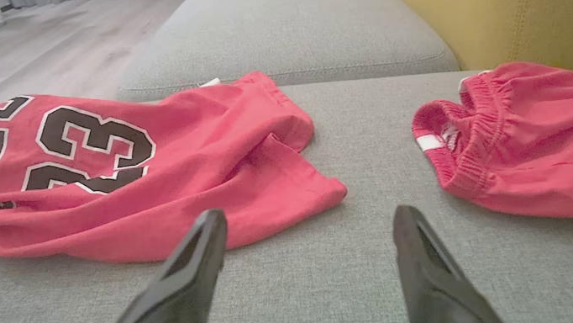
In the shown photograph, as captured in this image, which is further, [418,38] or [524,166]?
[418,38]

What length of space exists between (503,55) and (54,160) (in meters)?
0.566

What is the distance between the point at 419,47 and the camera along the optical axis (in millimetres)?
637

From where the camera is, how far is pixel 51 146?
0.294m

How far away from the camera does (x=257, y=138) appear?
0.286 meters

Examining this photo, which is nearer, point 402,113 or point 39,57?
point 402,113

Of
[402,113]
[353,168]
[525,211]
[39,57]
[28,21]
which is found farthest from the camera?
[28,21]

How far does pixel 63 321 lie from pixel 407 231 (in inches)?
7.64

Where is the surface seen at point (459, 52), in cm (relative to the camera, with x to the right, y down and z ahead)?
(28.2, -17.7, 67.0)

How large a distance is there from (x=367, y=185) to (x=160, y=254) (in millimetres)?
136

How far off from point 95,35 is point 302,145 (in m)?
2.490

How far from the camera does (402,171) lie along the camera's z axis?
284mm

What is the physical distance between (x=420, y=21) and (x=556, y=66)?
9.97 inches

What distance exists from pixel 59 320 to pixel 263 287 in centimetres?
10.6

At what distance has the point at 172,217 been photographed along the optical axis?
23.0cm

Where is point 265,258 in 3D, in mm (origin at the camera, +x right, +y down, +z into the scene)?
(-12, 54, 228)

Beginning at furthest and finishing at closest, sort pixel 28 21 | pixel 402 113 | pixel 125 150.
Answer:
pixel 28 21 → pixel 402 113 → pixel 125 150

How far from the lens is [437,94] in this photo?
403 millimetres

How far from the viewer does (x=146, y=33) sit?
7.718 feet

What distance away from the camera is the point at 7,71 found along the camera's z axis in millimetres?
2023

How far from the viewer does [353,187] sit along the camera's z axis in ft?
0.891

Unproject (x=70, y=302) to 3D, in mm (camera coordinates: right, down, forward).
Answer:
(-114, 75, 218)
